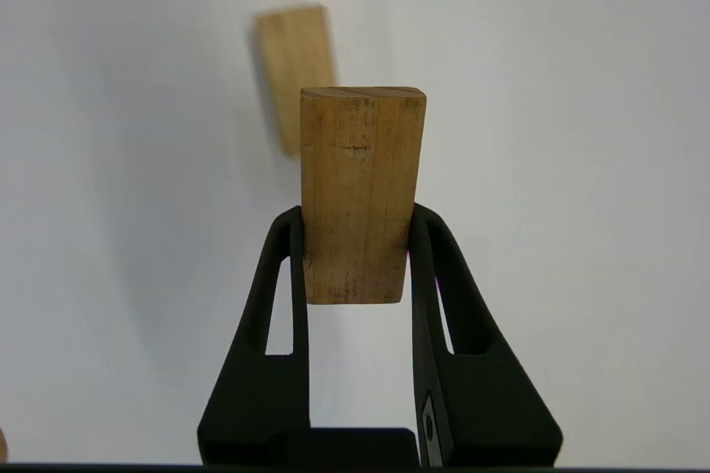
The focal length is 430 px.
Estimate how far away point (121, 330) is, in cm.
25.8
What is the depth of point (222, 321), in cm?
26.9
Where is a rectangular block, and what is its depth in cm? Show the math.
Position in the image: (292, 30)
Endpoints: (270, 86), (333, 74)
Size in the image = √((333 - 270)² + (86 - 74)²) = 64 px
Actual size ≈ 3.1 cm
Depth = focal length × actual size / size in the image = 430 × 3.1 / 64 = 20.8 cm
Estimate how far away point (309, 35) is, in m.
0.195
